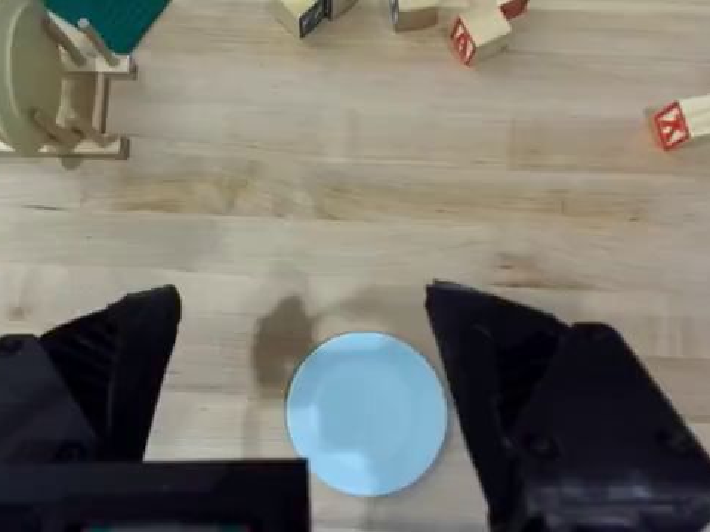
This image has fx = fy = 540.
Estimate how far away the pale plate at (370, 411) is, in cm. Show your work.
Physical size ≈ 11.4 cm
Edge pixels: (367, 333), (367, 495)
Size in the image = 495 - 333 = 162 px
Distance from the camera = focal length · physical size / size in the image = 540 · 11.4 / 162 = 38.0 cm
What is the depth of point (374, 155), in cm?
42.5
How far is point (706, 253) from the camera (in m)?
0.404
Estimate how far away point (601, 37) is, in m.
0.432
